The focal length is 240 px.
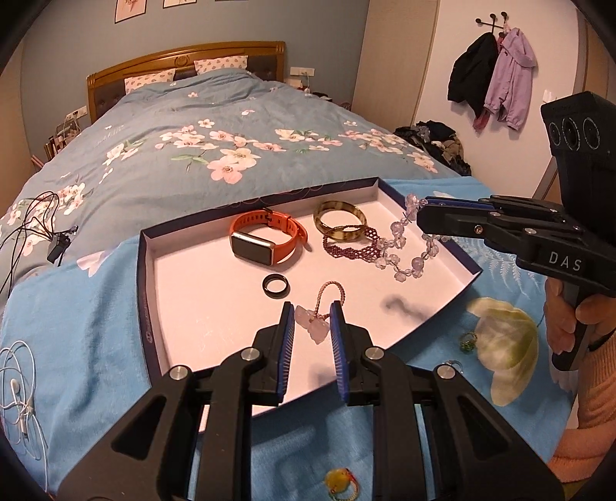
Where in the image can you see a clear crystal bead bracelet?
(404, 250)

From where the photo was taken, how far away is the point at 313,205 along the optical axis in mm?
274

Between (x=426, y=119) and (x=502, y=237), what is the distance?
6.517 ft

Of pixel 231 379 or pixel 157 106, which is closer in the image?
pixel 231 379

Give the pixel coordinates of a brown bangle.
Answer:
(339, 219)

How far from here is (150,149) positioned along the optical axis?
445 mm

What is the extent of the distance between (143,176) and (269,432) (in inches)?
19.01

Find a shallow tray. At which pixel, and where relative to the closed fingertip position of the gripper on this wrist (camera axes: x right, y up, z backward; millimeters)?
[144, 293], offset (-131, -1, -22)

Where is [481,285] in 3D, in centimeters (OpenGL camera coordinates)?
(20.4, -4.4, -22.7)

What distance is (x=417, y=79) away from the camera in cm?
145.6

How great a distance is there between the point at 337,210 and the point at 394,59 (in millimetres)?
2206

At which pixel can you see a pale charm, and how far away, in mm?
[314,328], 126 mm

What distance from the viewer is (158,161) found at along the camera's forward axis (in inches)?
16.09

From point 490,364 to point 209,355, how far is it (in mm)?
247

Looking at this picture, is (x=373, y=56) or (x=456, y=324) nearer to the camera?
(x=456, y=324)

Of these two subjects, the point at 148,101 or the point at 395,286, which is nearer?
the point at 395,286

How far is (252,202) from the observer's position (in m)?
0.238

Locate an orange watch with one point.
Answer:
[266, 237]

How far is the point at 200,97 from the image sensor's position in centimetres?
114.0

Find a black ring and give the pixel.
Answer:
(275, 285)

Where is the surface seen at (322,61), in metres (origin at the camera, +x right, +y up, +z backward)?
(0.115, 1.843, -1.810)

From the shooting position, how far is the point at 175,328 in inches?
6.21

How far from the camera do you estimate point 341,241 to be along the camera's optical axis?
0.249 meters
